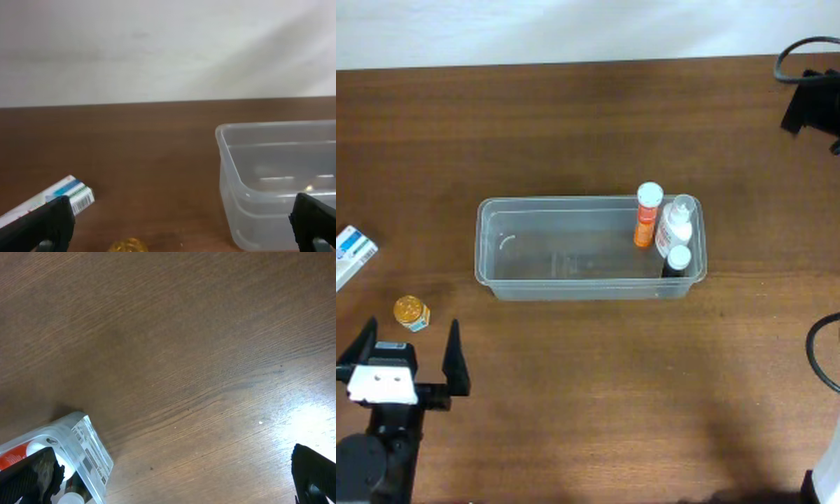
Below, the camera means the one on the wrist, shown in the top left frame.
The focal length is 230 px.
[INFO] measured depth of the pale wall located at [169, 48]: 56.4 centimetres.
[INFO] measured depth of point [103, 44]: 55.8 centimetres.
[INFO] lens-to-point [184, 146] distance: 44.0 centimetres.
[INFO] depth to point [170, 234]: 27.6 centimetres.
